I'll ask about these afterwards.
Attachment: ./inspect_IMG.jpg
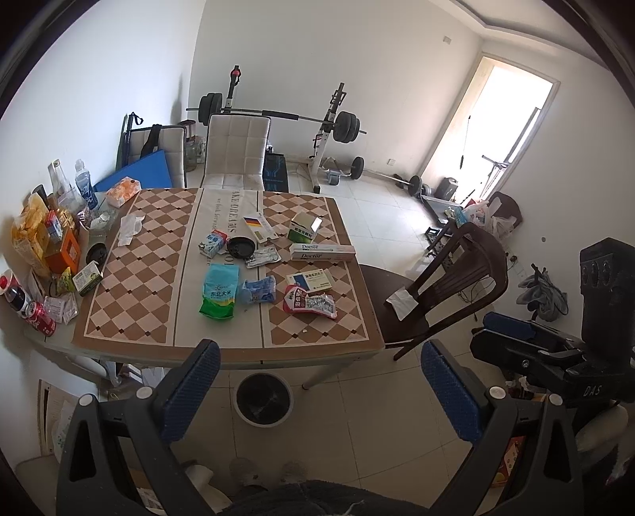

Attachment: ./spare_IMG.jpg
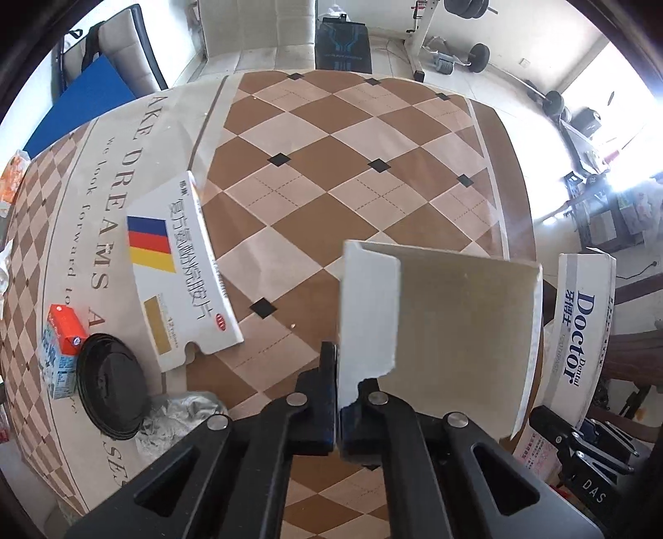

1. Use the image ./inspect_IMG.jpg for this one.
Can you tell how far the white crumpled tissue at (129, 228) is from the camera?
594 mm
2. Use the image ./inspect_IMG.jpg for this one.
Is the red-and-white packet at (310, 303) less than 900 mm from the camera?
yes
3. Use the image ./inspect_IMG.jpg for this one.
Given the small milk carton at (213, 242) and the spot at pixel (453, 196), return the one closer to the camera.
the small milk carton at (213, 242)
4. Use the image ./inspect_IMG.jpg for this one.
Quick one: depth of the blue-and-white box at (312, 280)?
669 mm
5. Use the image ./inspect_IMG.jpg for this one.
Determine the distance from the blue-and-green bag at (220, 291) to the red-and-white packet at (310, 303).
220 mm
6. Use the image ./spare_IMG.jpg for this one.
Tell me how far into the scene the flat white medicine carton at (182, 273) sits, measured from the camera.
158 mm
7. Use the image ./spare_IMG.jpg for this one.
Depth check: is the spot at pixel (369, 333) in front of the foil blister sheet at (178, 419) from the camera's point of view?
yes
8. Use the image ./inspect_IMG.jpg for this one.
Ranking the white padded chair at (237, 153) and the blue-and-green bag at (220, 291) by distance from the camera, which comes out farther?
the white padded chair
